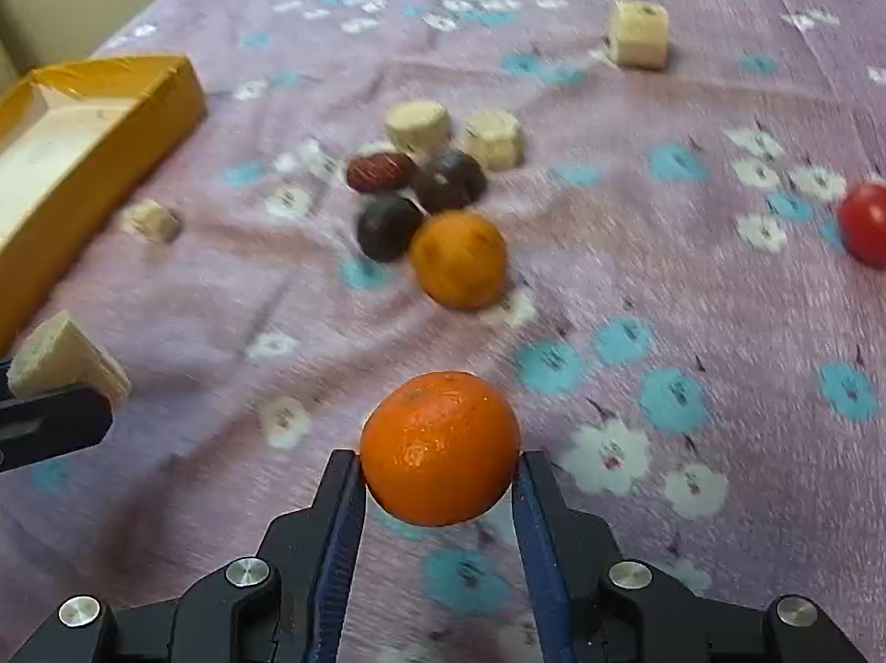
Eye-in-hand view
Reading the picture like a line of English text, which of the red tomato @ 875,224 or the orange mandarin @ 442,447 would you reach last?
The red tomato.

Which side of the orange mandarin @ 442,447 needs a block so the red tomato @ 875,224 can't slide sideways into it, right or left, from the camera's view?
Right.

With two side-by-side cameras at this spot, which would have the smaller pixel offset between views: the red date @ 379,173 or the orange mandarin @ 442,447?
The red date.

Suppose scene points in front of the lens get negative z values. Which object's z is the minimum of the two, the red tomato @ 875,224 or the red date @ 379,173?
The red date.

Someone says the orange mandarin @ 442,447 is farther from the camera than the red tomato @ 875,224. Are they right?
No.

